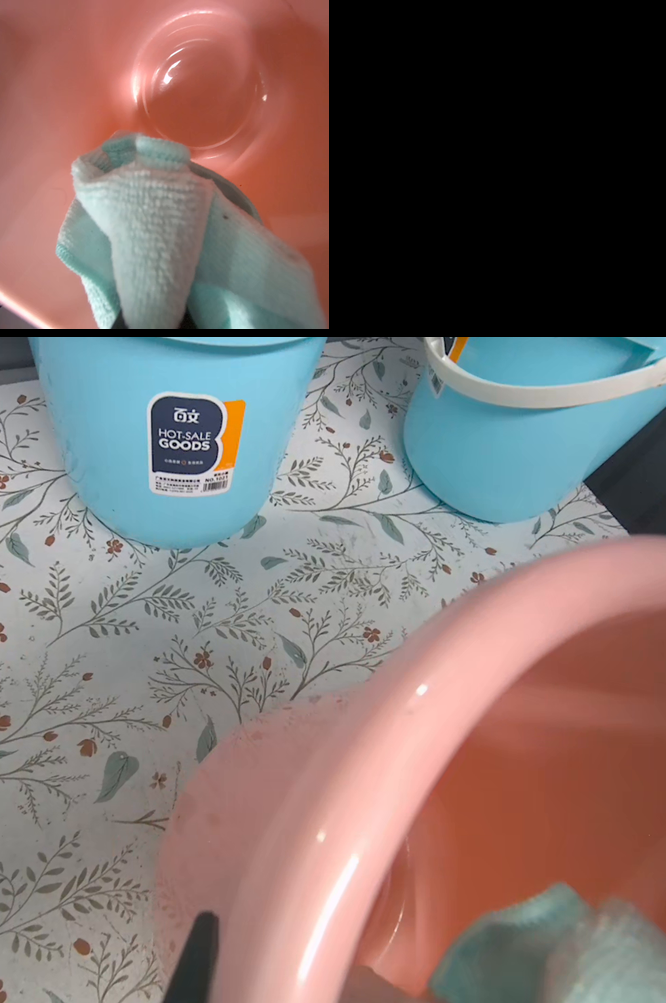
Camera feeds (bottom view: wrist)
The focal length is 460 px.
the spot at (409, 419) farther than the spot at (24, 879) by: 244 mm
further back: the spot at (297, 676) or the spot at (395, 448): the spot at (395, 448)
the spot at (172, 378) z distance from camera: 215 mm
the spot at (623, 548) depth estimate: 93 mm
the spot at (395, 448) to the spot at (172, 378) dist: 316 mm
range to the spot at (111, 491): 281 mm
